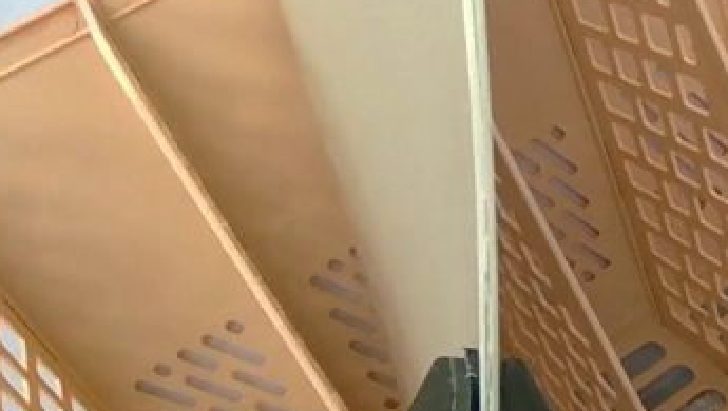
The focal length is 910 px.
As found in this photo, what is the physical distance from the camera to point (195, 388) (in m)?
0.38

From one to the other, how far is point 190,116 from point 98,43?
5.4cm

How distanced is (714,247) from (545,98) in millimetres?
97

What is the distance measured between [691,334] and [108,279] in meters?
0.26

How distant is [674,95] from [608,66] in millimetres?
48

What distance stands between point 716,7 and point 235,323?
25.4cm

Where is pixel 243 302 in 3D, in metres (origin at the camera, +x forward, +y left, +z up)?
(0.378, 0.047, -0.040)

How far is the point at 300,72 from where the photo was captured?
0.35 metres

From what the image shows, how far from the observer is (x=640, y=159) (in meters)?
0.38

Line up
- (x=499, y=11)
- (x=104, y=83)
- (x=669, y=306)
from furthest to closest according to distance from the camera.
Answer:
(x=669, y=306) > (x=499, y=11) > (x=104, y=83)

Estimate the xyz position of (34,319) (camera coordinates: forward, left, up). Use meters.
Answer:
(0.348, 0.118, -0.042)

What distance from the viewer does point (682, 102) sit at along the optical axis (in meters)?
0.32

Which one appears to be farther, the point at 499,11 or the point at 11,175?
the point at 499,11

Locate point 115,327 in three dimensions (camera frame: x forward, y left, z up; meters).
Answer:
(0.361, 0.093, -0.047)

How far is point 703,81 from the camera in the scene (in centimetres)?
29.5

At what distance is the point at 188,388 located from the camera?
382mm

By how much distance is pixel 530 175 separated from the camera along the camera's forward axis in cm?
40.2

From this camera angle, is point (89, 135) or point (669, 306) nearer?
point (89, 135)

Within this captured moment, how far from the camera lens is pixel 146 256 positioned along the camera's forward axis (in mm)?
355

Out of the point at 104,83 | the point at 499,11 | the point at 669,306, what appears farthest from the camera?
the point at 669,306

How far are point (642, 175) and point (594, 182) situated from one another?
1.10 inches

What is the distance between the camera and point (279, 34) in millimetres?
342
